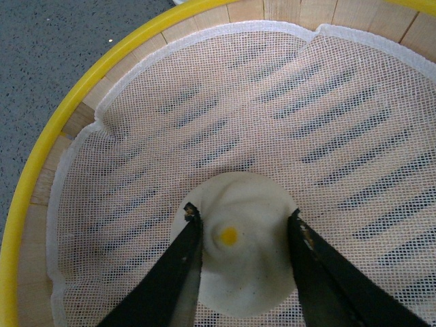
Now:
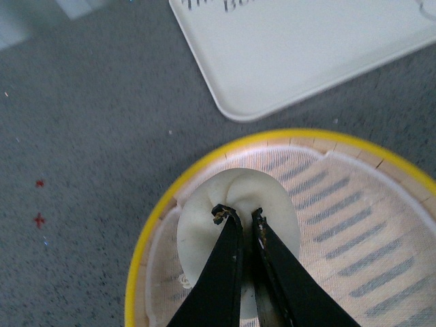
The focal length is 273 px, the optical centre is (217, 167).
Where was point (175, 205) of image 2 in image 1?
[92, 119]
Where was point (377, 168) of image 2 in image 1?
[400, 43]
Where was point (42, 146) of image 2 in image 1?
out of view
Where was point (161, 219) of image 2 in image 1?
[67, 135]
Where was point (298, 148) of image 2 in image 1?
[275, 26]
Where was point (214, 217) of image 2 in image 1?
on the gripper
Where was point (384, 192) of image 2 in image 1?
[408, 84]
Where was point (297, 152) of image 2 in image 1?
[273, 34]
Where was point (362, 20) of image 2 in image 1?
out of view
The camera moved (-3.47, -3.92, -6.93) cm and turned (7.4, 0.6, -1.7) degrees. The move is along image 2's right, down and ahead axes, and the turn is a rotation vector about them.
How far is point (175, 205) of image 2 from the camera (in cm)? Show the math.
Same point in image 1: (92, 119)
Lens distortion: small
With the camera's turn undone = (92, 119) rotated by (-7.4, -0.6, 1.7) degrees = (91, 151)
Parallax in x = 91 − 175 = -84 px
Pixels from centre = 91 − 217 = -126 px
Depth = (focal length × move right − pixels from centre × move ahead) ÷ parallax = (273 × (-3.47) − (-126) × (-6.93)) ÷ (-84) = (-947.31 − 873.18) ÷ (-84) = -1820.49 ÷ (-84) = 21.7 cm
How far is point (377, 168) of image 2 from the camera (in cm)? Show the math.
Same point in image 1: (400, 43)
Lens distortion: small
With the camera's turn undone = (400, 43) rotated by (-7.4, -0.6, 1.7) degrees = (390, 89)
Parallax in y = 89 − 168 = -79 px
Pixels from centre = 89 − 167 = -78 px
Depth = (focal length × move down − pixels from centre × move ahead) ÷ parallax = (273 × (-3.92) − (-78) × (-6.93)) ÷ (-79) = (-1070.16 − 540.54) ÷ (-79) = -1610.7 ÷ (-79) = 20.4 cm
